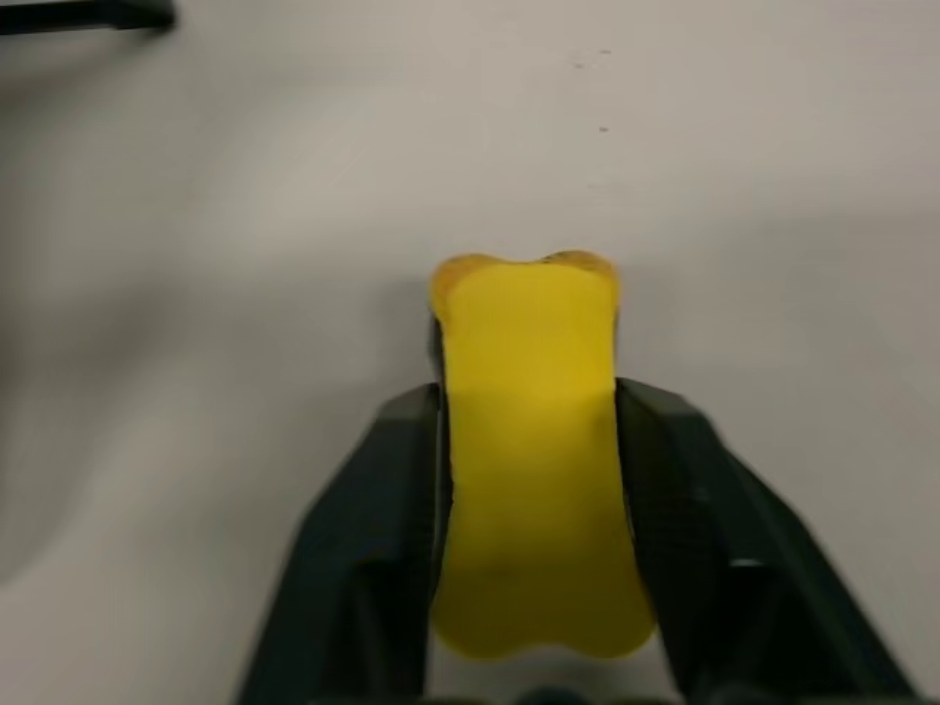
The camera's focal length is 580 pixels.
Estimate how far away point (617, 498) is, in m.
0.089
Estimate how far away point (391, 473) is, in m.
0.070
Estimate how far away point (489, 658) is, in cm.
8.6
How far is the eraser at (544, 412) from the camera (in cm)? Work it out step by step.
Physical size ~ 6.2 cm
Edge pixels: (544, 260), (544, 644)
Apparent size = 644 - 260 = 384 px
Distance from the camera = focal length * physical size / apparent size = 580 * 6.2 / 384 = 9.4 cm
